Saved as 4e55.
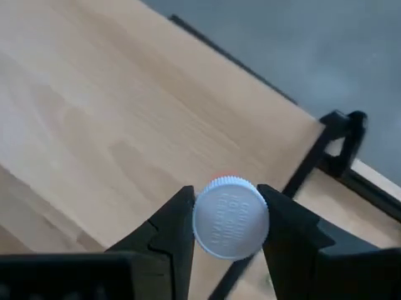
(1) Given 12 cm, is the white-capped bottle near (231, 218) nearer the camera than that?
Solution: Yep
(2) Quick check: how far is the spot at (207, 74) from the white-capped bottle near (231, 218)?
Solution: Roughly 18.1 cm
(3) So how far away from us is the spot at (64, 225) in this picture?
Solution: Roughly 37.2 cm
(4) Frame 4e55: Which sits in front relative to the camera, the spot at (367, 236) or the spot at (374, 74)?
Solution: The spot at (367, 236)
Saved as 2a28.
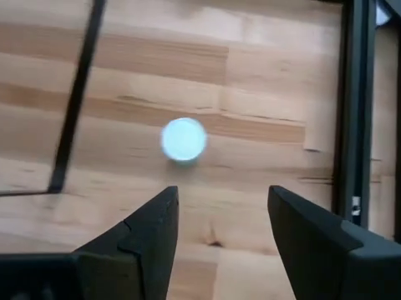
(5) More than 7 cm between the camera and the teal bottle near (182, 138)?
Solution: Yep
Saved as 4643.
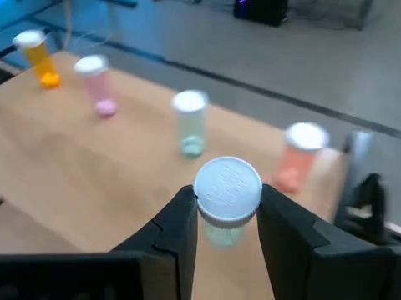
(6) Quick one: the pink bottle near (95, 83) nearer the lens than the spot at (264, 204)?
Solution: Nope
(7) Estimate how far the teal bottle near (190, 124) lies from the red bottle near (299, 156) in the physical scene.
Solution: Roughly 9.1 cm
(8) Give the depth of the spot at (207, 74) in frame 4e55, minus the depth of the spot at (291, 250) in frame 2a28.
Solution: 15.9 cm
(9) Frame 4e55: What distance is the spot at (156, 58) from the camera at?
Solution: Roughly 24.7 cm
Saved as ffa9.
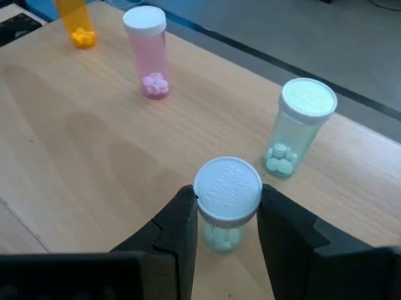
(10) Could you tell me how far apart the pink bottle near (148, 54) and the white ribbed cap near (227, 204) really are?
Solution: Roughly 13.0 cm
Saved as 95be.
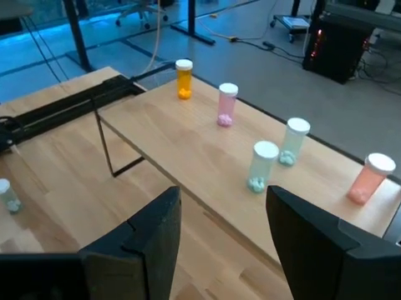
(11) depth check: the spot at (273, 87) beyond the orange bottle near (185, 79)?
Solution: Yep
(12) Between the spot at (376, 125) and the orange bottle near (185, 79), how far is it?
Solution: Roughly 217.3 cm
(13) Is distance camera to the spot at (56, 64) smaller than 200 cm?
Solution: Nope
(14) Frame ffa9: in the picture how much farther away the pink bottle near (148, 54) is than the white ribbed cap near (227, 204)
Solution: Roughly 8.8 cm
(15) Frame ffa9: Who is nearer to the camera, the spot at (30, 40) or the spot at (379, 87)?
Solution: The spot at (30, 40)
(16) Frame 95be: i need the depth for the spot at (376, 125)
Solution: Roughly 210.0 cm
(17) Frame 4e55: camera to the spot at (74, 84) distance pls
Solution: Roughly 24.4 cm
